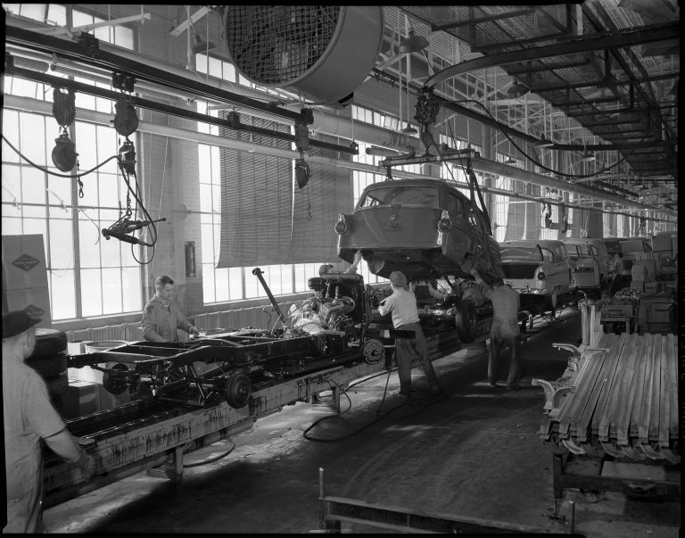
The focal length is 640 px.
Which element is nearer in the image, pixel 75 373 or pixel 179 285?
pixel 75 373

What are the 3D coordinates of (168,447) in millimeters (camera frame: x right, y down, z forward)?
(-1341, 1372, 4895)

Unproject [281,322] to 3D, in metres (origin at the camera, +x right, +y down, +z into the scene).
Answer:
(-0.80, 0.70, 8.31)

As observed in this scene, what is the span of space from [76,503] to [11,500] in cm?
236

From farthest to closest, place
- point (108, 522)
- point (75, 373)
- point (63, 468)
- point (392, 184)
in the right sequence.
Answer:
point (392, 184) > point (75, 373) > point (108, 522) > point (63, 468)

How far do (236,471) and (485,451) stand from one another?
7.91 ft

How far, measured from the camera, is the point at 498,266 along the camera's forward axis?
33.8ft

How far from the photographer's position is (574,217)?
39281 mm

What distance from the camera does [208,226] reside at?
13727 mm

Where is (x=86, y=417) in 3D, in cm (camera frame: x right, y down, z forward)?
(-201, 117, 500)

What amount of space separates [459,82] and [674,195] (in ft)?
32.7

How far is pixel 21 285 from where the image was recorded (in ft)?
18.0

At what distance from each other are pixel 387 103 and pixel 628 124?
355 inches

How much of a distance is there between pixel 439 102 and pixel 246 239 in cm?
610

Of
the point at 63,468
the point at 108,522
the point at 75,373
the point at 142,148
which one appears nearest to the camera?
the point at 63,468

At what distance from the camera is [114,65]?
15.1ft

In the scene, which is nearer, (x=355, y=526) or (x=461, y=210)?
(x=355, y=526)

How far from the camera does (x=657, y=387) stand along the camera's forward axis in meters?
4.65

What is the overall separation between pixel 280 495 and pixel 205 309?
28.6ft

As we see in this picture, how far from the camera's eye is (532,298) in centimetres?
1285

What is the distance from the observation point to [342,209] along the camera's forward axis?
16.2 m

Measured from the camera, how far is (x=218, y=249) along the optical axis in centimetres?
1331

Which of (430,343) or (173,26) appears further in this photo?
(173,26)
